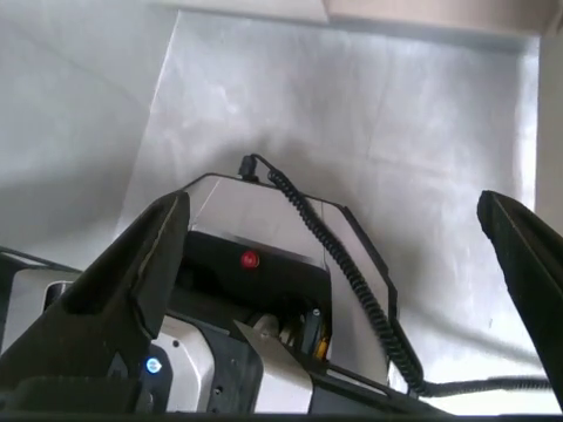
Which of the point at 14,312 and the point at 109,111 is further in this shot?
the point at 109,111

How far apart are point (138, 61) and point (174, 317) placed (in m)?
0.708

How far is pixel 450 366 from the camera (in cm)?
71.8

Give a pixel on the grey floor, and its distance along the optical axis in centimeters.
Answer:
(427, 106), 79.1 centimeters

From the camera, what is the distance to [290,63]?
0.887 metres

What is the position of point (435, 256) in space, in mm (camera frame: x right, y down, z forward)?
(310, 91, 750)

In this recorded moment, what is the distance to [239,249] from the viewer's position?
618mm

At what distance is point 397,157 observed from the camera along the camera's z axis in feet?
2.617

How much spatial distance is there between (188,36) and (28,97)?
40.8cm

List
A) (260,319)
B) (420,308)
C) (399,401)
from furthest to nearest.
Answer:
(420,308)
(260,319)
(399,401)

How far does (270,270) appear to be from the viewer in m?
0.599

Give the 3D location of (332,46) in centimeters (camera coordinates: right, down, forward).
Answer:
(11.7, -37.4, 86.2)

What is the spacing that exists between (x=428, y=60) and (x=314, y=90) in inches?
9.96

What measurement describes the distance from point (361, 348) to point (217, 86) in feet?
2.238

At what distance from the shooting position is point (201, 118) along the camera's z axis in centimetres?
93.0

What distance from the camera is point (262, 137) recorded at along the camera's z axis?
2.906ft

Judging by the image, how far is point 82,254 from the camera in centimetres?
90.4

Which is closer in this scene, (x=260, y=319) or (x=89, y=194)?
(x=260, y=319)
